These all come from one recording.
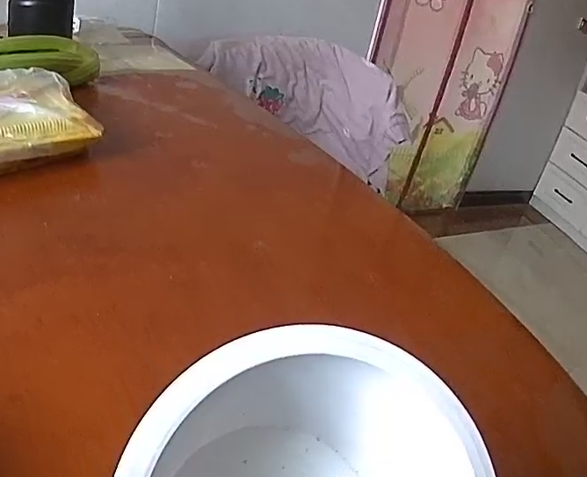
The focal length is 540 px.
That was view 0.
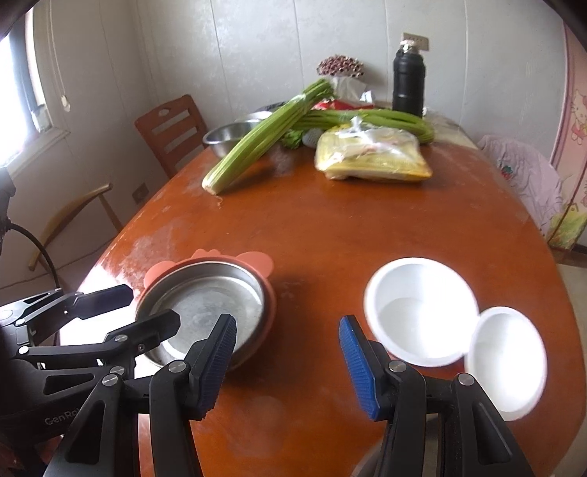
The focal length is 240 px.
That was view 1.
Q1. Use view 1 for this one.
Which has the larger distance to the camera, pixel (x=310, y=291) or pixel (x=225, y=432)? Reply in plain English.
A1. Pixel (x=310, y=291).

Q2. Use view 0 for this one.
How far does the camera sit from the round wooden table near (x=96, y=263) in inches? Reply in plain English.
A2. Roughly 14.4 inches from the viewpoint.

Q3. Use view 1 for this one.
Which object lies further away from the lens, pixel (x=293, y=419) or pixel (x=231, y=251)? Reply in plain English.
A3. Pixel (x=231, y=251).

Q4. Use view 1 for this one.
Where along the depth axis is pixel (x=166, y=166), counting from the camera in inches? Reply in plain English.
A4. 38.8 inches, roughly.

